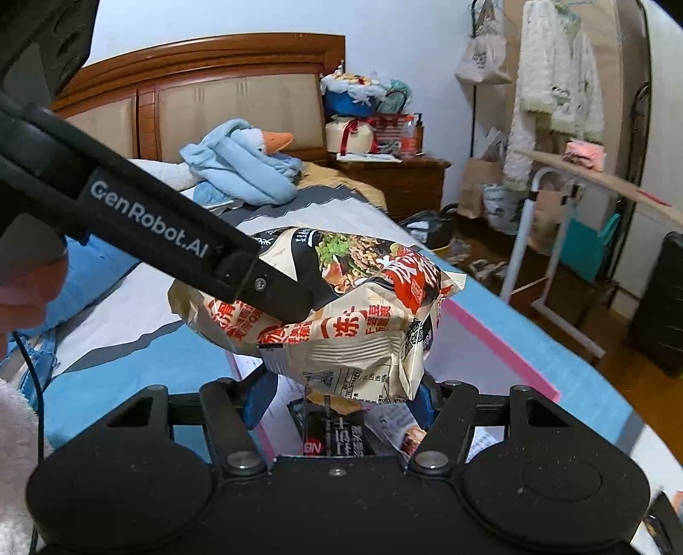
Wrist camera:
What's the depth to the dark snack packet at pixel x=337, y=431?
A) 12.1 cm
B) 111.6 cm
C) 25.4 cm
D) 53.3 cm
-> C) 25.4 cm
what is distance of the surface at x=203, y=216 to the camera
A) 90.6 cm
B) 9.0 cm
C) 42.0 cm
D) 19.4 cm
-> B) 9.0 cm
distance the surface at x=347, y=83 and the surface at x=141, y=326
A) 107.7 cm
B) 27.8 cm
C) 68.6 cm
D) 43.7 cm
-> A) 107.7 cm
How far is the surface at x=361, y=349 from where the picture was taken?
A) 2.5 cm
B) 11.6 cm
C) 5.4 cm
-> B) 11.6 cm
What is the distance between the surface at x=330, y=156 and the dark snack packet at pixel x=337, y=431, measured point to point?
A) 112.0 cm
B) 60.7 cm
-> A) 112.0 cm
